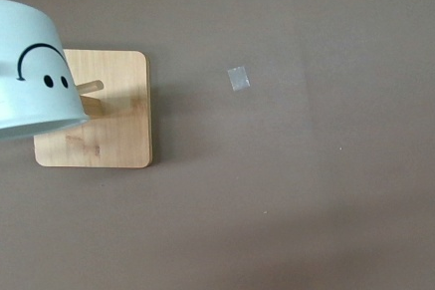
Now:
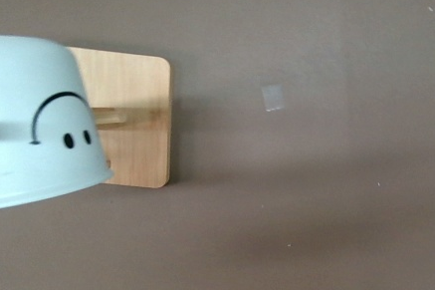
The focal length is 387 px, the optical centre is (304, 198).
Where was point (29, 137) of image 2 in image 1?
[16, 74]
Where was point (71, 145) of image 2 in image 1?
[50, 85]
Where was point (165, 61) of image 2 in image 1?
[141, 54]
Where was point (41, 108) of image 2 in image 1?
[24, 52]
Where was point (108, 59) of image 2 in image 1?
[92, 56]
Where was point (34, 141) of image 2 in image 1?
[20, 77]
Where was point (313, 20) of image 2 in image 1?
[267, 8]
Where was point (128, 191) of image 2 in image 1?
[117, 174]
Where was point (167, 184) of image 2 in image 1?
[151, 164]
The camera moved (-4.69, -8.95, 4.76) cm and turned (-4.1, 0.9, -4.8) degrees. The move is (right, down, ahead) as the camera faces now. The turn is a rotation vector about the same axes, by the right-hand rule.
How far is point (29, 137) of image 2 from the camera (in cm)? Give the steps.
In image 1: (16, 74)
Lens distortion: small
Without the rotation = (16, 74) rotated by (4.1, -0.9, 4.8) degrees = (11, 16)
Shift in y = 16 − 137 = -121 px
Pixels from centre = 16 − 198 = -182 px
Depth = (focal length × move down − pixels from centre × move ahead) / shift = (387 × (-8.95) − (-182) × 4.76) / (-121) = (-3463.65 − (-866.32)) / (-121) = -2597.33 / (-121) = 21.5 cm
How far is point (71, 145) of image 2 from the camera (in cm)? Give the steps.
In image 1: (50, 85)
Lens distortion: small
Without the rotation = (50, 85) rotated by (4.1, -0.9, 4.8) degrees = (46, 31)
Shift in y = 31 − 145 = -114 px
Pixels from centre = 31 − 198 = -167 px
Depth = (focal length × move down − pixels from centre × move ahead) / shift = (387 × (-8.95) − (-167) × 4.76) / (-114) = (-3463.65 − (-794.92)) / (-114) = -2668.73 / (-114) = 23.4 cm
